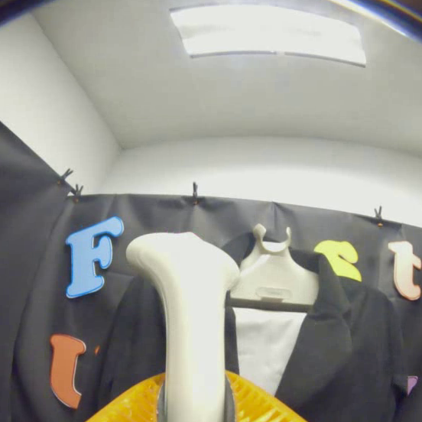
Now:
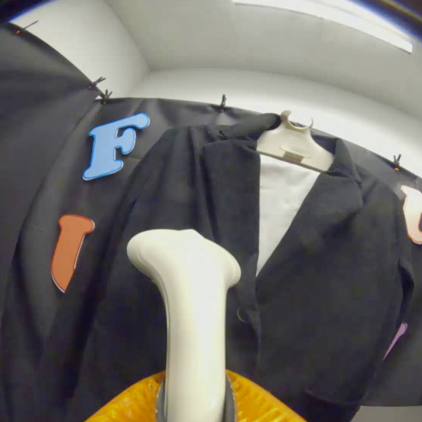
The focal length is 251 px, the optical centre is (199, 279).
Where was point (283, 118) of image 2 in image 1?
[256, 238]
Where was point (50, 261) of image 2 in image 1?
[48, 378]
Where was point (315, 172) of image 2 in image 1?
[301, 313]
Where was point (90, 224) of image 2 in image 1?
[81, 345]
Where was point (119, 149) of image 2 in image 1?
[98, 262]
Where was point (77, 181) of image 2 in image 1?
[62, 298]
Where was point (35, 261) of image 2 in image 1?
[34, 377]
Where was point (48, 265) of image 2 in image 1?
[47, 381]
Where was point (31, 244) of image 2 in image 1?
[27, 362]
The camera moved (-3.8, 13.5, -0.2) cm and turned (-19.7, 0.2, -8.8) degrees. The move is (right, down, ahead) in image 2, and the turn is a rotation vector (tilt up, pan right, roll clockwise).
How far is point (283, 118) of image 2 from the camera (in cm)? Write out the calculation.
Same point in image 1: (256, 238)
Lens distortion: too large to triangulate
Depth by eye ≈ 32.3 cm
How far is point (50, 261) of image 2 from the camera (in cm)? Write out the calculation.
Same point in image 1: (48, 378)
Lens distortion: too large to triangulate
Depth by eye ≈ 79.2 cm
